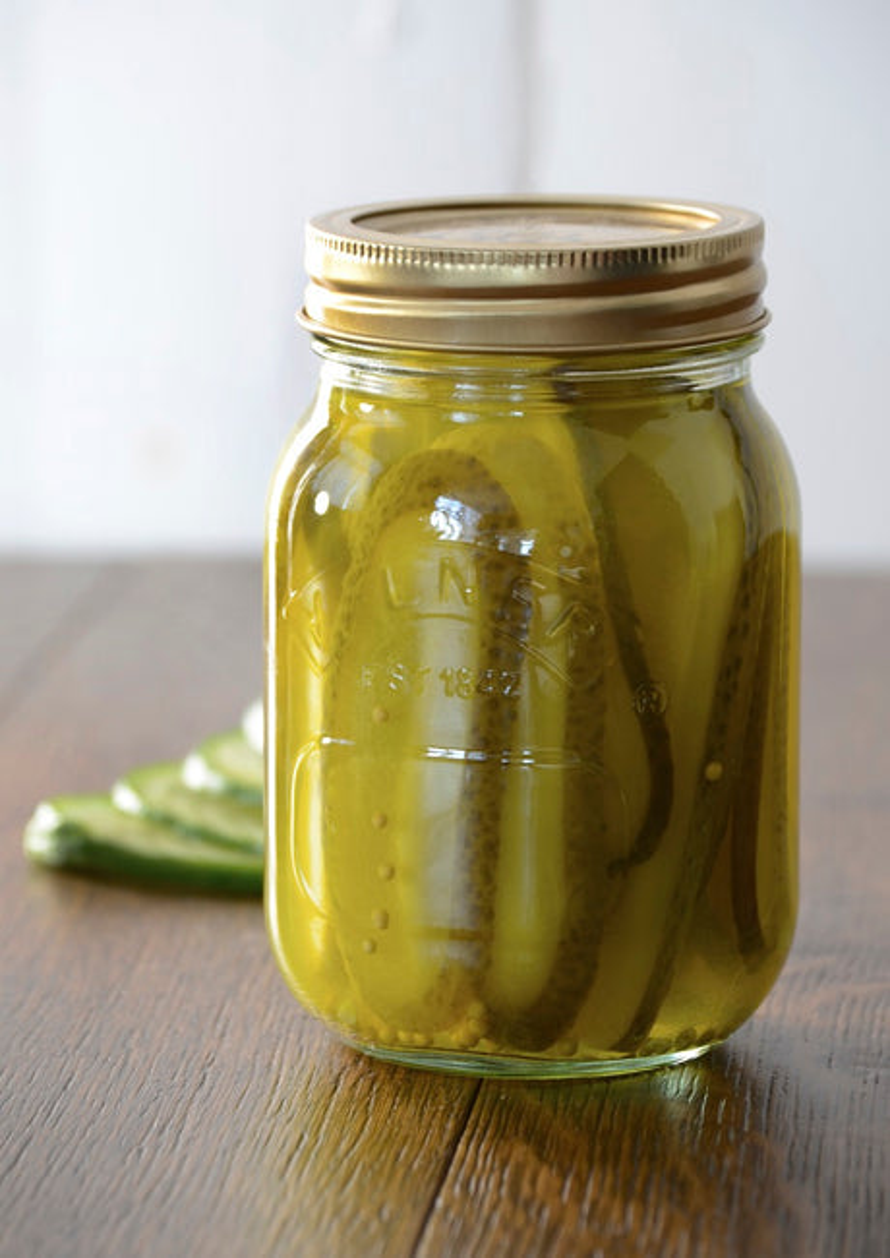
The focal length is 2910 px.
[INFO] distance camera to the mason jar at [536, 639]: 17.9in
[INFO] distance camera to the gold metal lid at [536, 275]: 17.4in
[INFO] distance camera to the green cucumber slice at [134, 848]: 22.7in
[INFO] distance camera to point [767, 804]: 18.7in
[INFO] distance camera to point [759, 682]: 18.5in
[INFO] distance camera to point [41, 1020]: 20.0in
